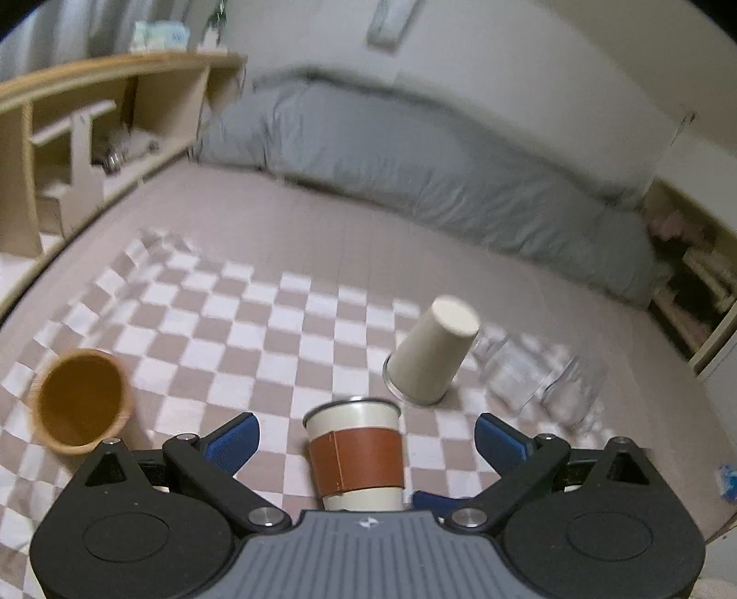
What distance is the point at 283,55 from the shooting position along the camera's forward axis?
91.8cm

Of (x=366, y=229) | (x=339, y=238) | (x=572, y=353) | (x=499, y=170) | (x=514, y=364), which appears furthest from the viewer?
(x=499, y=170)

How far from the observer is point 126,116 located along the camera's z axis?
0.709 meters

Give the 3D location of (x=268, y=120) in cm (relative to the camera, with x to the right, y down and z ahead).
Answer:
(-27.2, -58.6, 77.8)

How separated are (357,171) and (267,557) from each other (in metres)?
0.964

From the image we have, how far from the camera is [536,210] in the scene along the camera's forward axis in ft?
3.496

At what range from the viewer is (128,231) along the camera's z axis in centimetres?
48.6

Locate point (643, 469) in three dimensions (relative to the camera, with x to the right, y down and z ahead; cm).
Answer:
(7.5, 3.6, 6.6)

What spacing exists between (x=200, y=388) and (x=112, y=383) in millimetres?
134

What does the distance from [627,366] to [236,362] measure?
102.4 cm

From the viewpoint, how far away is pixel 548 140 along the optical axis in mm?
1151

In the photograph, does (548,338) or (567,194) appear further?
(567,194)

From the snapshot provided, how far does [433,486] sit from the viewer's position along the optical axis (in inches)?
12.12

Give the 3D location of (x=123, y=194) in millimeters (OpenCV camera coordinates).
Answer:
(-533, -308, 564)

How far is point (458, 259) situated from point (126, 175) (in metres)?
0.861

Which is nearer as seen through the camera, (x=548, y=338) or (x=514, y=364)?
(x=514, y=364)

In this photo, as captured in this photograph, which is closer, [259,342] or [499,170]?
[259,342]

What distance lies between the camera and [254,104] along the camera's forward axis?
30.28 inches

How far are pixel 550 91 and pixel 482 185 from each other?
2.127ft

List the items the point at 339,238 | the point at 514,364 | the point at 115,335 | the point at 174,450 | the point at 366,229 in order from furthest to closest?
the point at 366,229 → the point at 339,238 → the point at 514,364 → the point at 115,335 → the point at 174,450

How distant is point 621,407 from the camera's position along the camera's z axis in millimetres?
656

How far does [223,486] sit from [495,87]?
148.1 centimetres

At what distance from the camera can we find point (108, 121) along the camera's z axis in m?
0.605
